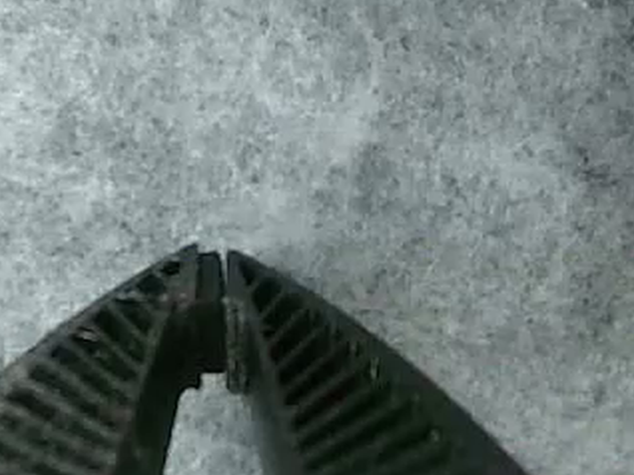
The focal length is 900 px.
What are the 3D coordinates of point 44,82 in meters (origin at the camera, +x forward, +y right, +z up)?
(0.161, -0.049, 0.028)

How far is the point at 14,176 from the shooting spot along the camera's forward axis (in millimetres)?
162

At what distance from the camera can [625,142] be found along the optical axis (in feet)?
0.56

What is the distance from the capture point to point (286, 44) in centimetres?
16.3

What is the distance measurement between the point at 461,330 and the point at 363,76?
5.0 cm

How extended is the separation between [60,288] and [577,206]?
9.6cm

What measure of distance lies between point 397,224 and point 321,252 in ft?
0.05

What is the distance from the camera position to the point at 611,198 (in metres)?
0.17

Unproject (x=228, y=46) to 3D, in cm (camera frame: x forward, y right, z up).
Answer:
(16.3, -1.6, 3.5)

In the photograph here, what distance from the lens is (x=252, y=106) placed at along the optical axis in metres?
0.16

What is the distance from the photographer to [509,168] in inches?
6.63

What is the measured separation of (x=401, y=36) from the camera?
166 mm

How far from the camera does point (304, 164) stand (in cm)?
16.6

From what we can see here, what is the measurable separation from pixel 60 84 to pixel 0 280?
37 millimetres

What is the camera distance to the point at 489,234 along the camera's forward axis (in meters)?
0.17

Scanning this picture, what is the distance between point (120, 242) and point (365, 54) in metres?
0.06

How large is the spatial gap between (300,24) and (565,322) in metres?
0.07

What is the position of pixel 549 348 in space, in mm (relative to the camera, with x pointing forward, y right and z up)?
(171, 43, -20)
